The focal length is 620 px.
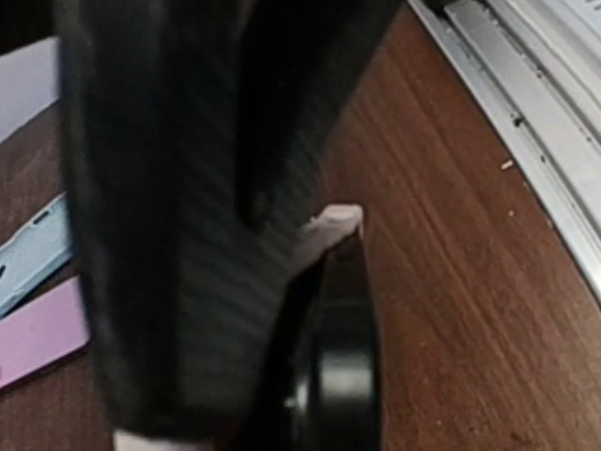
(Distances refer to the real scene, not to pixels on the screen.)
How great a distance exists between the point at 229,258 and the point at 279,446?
0.119 feet

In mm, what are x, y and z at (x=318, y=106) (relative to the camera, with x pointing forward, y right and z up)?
(63, 2, 12)

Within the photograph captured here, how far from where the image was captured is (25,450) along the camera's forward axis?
392 millimetres

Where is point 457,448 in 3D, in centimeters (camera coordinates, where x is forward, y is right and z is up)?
(25.5, 6.8, -9.7)

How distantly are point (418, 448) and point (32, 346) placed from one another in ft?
1.024

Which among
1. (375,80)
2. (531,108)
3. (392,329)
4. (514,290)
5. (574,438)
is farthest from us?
(375,80)

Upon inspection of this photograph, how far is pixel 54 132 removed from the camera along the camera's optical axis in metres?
0.650

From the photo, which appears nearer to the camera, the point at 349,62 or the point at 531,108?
the point at 349,62

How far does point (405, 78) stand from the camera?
16.23 inches

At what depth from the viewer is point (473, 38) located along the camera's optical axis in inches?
15.81

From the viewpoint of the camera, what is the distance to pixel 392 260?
33.2 centimetres

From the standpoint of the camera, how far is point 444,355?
0.933ft

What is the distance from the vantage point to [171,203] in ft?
0.123

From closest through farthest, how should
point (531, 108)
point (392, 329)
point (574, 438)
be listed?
1. point (574, 438)
2. point (392, 329)
3. point (531, 108)

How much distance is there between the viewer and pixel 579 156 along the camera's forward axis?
30.7 cm

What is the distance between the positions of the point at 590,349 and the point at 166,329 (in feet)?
0.838

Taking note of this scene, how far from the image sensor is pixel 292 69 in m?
0.064

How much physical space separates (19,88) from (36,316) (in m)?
0.405

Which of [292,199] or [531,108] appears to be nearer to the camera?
[292,199]

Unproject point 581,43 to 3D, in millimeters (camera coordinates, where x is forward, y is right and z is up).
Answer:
(349, 172, 114)

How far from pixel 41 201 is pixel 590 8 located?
503 millimetres

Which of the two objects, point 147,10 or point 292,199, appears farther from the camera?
point 292,199

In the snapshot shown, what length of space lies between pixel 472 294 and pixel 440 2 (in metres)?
0.245
